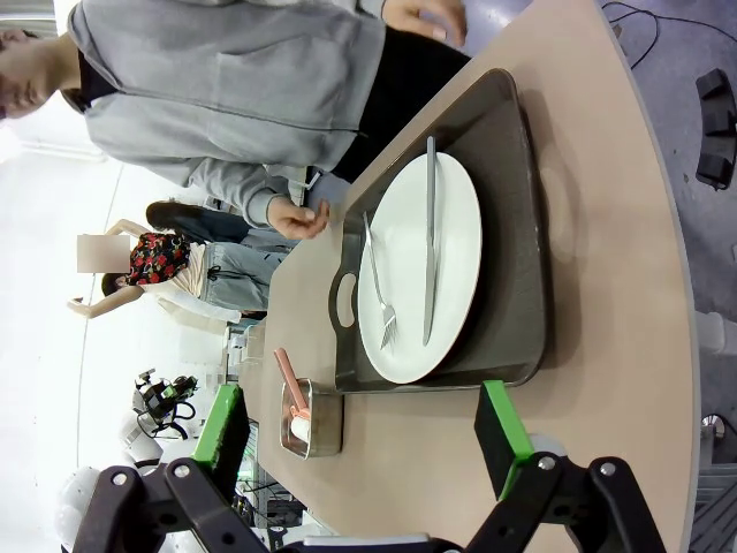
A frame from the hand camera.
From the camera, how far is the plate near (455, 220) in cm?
39.8 cm.
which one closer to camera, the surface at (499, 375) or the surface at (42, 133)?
The surface at (499, 375).
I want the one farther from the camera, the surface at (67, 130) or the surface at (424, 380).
The surface at (67, 130).
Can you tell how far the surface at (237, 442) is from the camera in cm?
12.0 cm.
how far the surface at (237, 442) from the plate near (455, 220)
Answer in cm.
32.5 cm.
